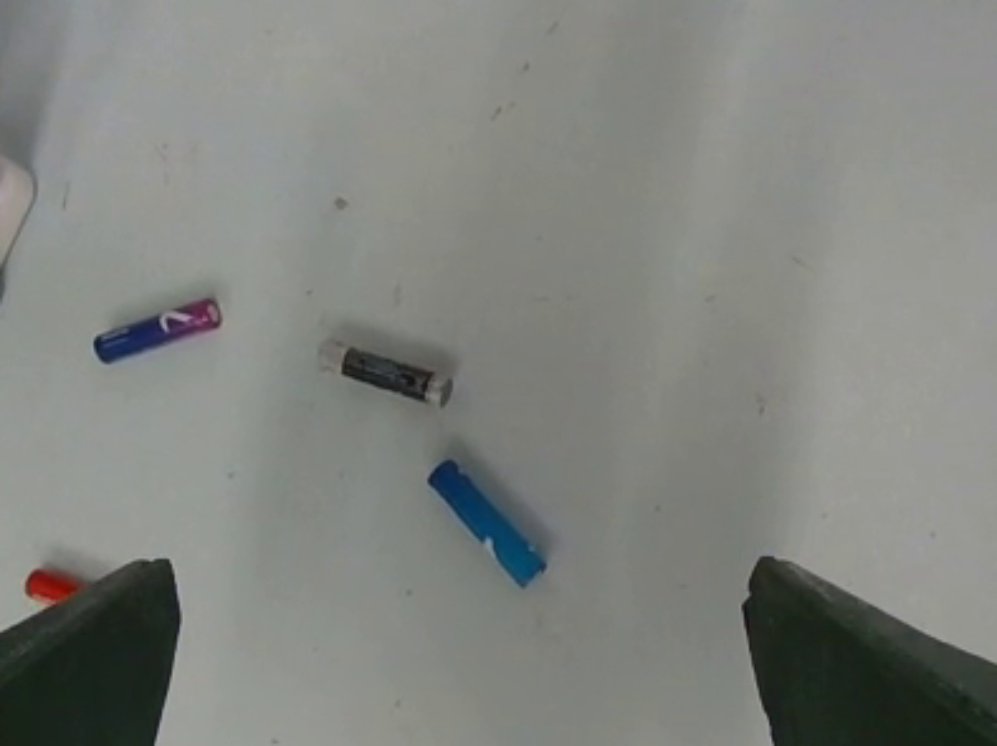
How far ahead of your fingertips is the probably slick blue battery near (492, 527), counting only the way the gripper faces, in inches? I'd say 3.4 in.
